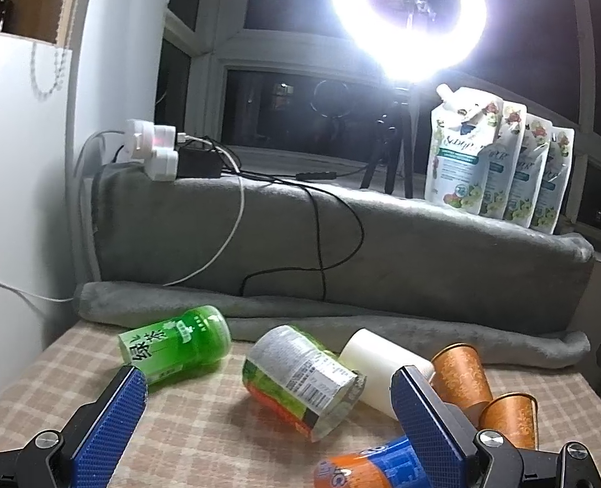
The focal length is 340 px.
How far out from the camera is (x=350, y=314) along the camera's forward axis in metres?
0.45

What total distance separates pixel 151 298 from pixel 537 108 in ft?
4.92

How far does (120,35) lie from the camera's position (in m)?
0.45

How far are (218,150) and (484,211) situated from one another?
1.511 ft

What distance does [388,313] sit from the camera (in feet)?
1.50

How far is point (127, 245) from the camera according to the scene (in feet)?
1.43

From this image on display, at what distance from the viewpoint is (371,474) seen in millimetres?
189

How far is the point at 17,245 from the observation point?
0.32m

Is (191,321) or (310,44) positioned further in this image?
(310,44)

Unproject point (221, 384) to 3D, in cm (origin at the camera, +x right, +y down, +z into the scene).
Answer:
(-8.5, 15.2, 34.0)

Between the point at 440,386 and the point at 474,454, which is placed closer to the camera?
the point at 474,454

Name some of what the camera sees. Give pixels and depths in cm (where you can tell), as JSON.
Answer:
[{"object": "green tea cup", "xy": [179, 345], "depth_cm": 32.2}, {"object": "labelled clear cup", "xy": [303, 381]}, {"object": "orange-and-blue cup", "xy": [372, 483], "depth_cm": 18.3}, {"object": "checked tablecloth", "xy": [193, 461], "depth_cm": 23.6}]

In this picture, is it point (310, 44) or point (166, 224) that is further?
point (310, 44)

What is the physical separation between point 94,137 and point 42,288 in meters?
0.25

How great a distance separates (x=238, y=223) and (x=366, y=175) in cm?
23.0

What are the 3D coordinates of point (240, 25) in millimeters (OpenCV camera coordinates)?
(-184, -760, 988)

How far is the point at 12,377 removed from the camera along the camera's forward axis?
295 millimetres

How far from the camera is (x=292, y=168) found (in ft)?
3.77
